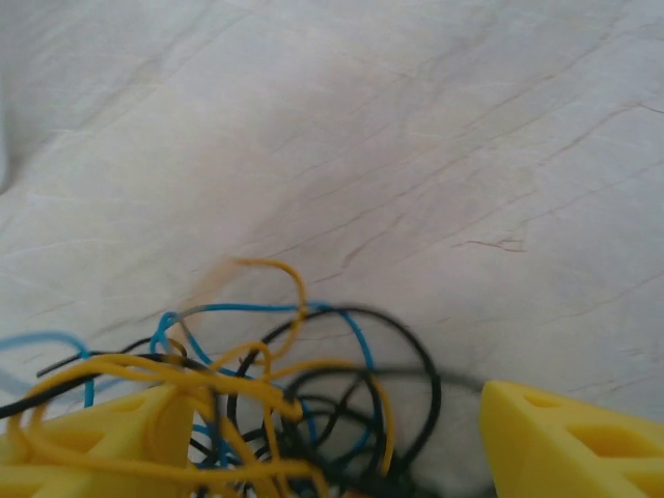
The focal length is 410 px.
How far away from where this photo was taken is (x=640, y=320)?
11.6 centimetres

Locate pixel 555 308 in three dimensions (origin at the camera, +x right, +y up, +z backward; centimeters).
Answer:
(6.9, -1.8, -12.2)

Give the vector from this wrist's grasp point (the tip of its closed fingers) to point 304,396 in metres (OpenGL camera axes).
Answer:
(-0.009, -0.012, -0.039)

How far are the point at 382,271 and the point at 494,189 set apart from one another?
0.154ft

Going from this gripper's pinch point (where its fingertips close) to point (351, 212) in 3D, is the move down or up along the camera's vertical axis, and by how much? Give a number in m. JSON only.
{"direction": "up", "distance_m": 0.049}

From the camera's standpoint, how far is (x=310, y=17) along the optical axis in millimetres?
178

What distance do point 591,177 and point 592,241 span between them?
22 mm

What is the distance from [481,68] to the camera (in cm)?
15.2

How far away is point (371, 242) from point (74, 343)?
0.399ft

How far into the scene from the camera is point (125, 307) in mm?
157

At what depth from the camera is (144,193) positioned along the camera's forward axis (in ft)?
0.560

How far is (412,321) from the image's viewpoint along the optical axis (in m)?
0.131

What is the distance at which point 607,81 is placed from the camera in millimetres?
139

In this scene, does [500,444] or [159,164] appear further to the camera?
[159,164]

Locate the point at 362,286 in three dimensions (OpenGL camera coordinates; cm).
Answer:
(1.2, -1.2, -13.8)

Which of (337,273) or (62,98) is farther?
(62,98)

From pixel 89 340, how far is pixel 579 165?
0.187m

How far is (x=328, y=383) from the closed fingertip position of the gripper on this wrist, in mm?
39

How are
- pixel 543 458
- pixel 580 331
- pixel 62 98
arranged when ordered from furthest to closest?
pixel 62 98
pixel 580 331
pixel 543 458

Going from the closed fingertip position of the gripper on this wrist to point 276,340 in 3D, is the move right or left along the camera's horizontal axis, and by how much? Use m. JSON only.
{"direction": "left", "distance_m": 0.019}

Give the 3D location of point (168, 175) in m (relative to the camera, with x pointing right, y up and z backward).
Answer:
(-0.067, 0.031, -0.171)

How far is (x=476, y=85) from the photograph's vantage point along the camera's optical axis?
150 mm

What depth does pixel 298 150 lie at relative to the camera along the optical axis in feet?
0.524

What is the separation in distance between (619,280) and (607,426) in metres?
0.068

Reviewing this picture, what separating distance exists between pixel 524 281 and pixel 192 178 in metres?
0.130

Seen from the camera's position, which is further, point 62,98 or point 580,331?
point 62,98

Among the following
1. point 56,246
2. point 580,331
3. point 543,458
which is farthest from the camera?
point 56,246
